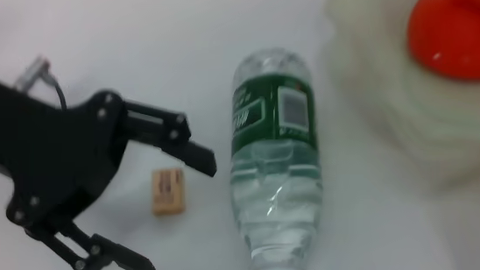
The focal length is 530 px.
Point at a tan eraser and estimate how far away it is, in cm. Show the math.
Location: (168, 191)
Edges: (151, 192), (184, 192)
Size in the image = 184 − 151 = 33 px
True size ≈ 2.4 cm
Distance = focal length × true size / size in the image = 530 × 2.4 / 33 = 38.5 cm
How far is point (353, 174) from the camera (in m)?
0.381
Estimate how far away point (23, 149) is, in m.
0.263
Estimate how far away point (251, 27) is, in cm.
46.8
